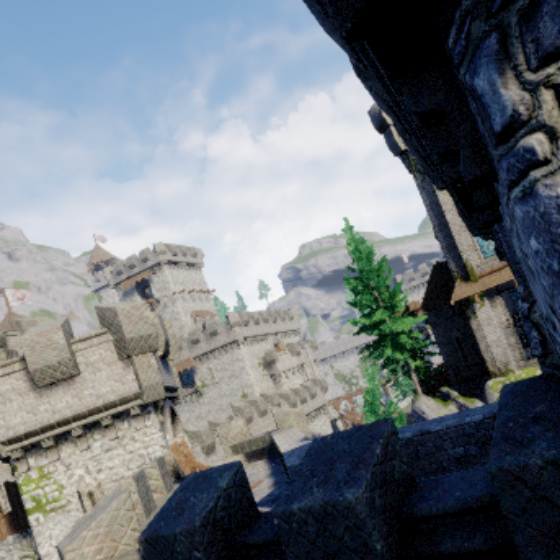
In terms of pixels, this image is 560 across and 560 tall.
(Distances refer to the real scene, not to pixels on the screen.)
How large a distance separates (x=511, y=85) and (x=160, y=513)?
787cm

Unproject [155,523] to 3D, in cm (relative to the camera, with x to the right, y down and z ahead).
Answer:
(-181, 368, 795)

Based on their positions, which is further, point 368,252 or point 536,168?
point 368,252

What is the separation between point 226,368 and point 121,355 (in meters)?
52.8

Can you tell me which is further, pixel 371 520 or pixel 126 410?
pixel 126 410

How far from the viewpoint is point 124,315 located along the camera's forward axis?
19.5 m

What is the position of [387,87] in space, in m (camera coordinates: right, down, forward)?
(0.92, -1.59, 4.36)

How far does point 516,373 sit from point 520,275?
2948cm

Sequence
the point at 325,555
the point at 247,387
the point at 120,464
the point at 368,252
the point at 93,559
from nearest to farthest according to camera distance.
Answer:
the point at 325,555
the point at 93,559
the point at 120,464
the point at 368,252
the point at 247,387

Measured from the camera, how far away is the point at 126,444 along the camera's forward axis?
19.4 m

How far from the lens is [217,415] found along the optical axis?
7169 cm

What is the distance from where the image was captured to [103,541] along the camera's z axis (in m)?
9.29

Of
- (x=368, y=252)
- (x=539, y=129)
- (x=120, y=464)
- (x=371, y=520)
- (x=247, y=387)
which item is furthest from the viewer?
(x=247, y=387)

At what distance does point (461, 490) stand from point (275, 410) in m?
16.9

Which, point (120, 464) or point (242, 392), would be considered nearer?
point (120, 464)

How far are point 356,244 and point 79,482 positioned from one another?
21.8 metres

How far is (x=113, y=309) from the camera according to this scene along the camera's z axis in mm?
19527

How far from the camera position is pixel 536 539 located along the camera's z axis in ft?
13.8

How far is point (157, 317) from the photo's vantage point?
22.3 metres

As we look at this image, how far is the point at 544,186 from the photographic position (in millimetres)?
2359

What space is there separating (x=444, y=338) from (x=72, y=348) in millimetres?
25596

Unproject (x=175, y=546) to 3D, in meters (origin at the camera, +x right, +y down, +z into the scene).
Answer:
(-1.41, 3.73, 7.33)

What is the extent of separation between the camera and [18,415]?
19.0 metres
